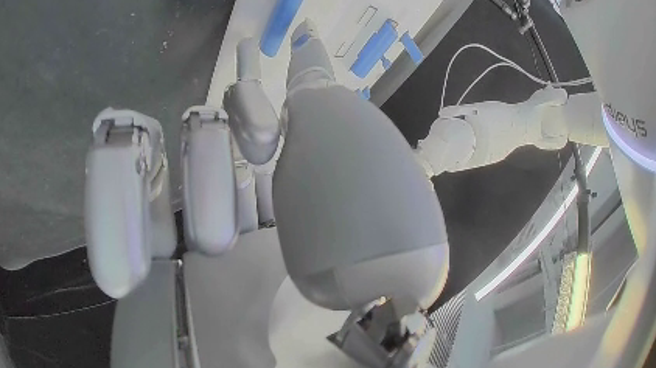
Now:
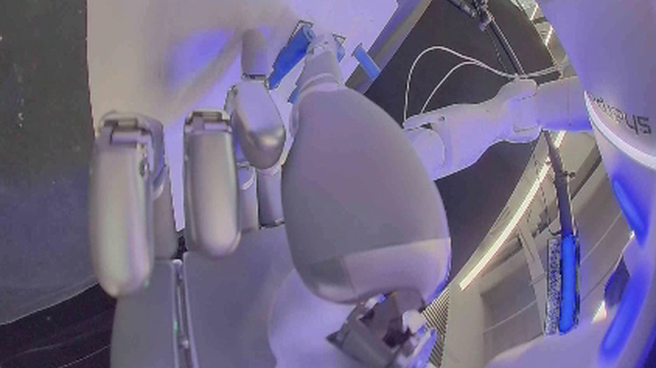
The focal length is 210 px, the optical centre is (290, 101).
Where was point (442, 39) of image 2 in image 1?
[482, 37]
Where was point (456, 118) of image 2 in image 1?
[488, 114]
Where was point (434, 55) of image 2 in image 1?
[473, 51]
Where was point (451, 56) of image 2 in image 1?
[489, 55]
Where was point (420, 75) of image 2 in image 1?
[458, 69]
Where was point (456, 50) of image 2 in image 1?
[494, 50]
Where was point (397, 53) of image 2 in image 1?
[438, 45]
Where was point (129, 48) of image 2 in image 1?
[259, 4]
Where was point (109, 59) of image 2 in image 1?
[244, 9]
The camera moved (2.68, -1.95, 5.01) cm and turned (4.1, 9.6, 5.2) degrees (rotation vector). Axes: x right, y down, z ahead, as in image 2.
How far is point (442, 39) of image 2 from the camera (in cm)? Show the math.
Match in image 1: (482, 37)
Lens distortion: too large to triangulate
Estimated depth ≈ 59.8 cm
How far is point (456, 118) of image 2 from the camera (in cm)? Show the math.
Match in image 1: (488, 114)
Lens distortion: too large to triangulate
Estimated depth ≈ 36.3 cm
